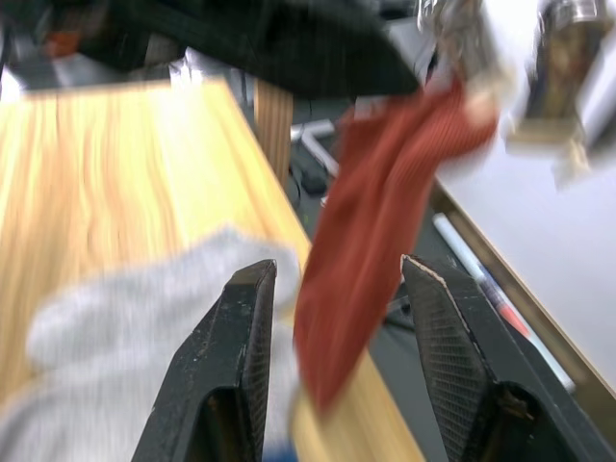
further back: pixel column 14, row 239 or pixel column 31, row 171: pixel column 31, row 171
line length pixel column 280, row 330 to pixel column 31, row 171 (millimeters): 308
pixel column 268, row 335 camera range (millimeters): 83
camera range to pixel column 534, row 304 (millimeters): 1006
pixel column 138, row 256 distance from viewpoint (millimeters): 295
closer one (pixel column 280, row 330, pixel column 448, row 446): pixel column 448, row 446
